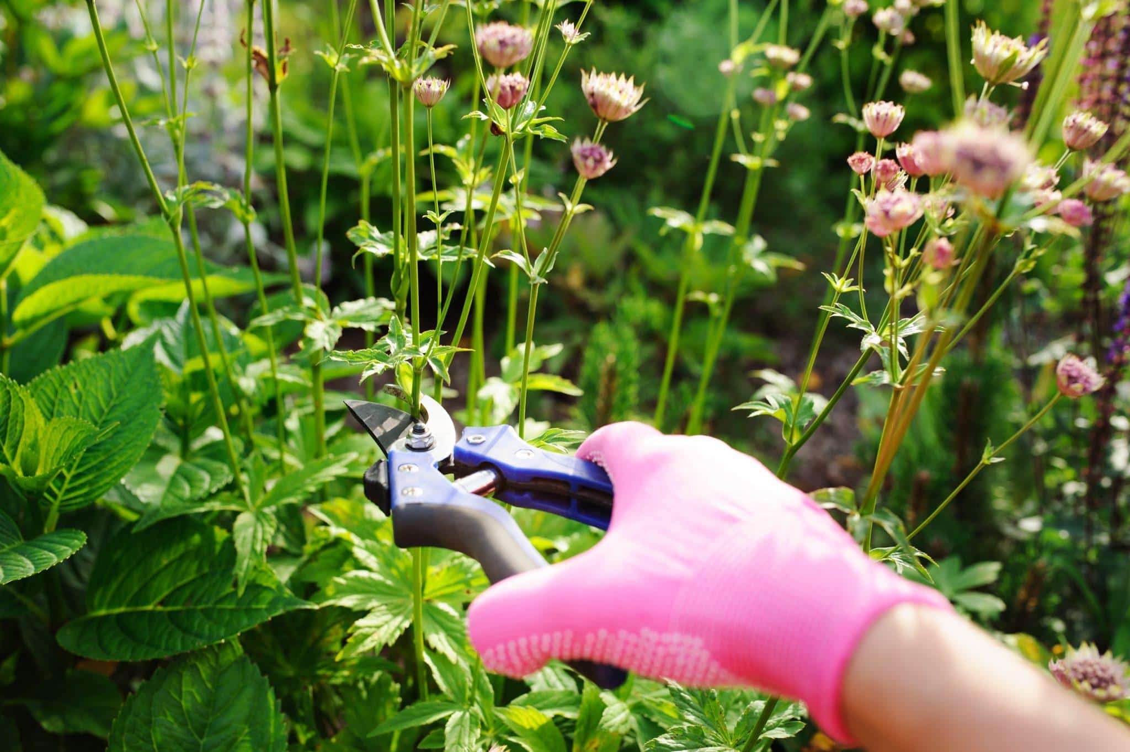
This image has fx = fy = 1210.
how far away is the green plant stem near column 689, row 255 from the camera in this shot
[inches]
31.1
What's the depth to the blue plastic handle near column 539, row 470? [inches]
19.3
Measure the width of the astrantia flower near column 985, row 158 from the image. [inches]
0.9
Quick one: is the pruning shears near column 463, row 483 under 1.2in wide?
No
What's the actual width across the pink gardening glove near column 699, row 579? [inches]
3.2
